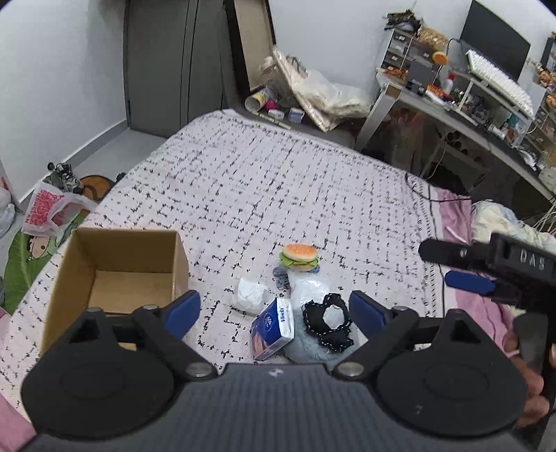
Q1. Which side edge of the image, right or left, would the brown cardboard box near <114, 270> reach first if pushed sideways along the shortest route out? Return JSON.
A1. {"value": "left"}

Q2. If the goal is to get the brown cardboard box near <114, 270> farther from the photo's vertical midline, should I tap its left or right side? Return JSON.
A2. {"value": "right"}

